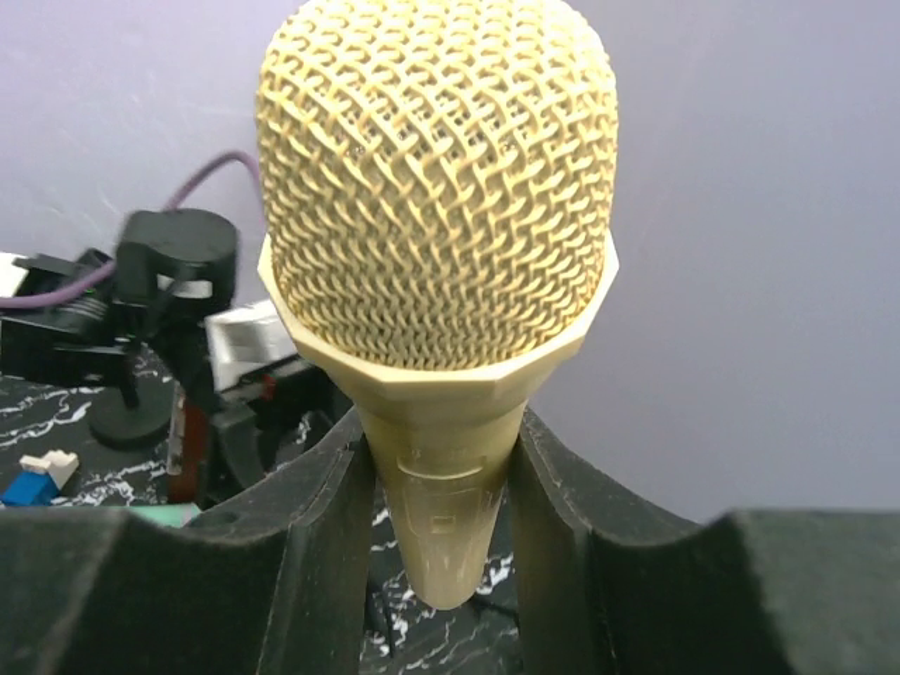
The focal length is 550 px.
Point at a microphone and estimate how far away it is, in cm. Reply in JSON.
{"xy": [439, 134], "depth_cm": 6.1}
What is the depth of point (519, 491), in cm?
11.4
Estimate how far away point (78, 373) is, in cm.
35.9
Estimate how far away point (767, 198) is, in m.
0.496
